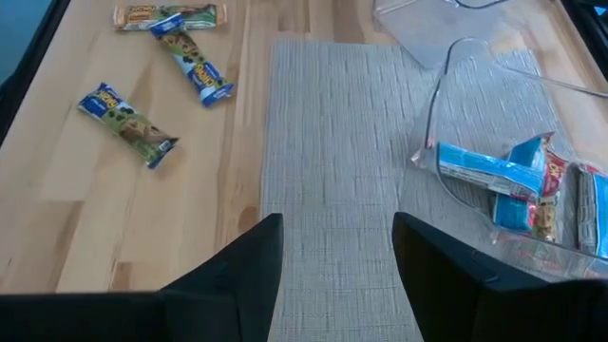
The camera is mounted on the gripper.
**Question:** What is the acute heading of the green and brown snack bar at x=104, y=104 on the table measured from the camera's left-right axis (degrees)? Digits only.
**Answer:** 37

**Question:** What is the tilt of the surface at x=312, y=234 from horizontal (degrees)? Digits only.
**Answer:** 0

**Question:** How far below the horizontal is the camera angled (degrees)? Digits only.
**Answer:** 64

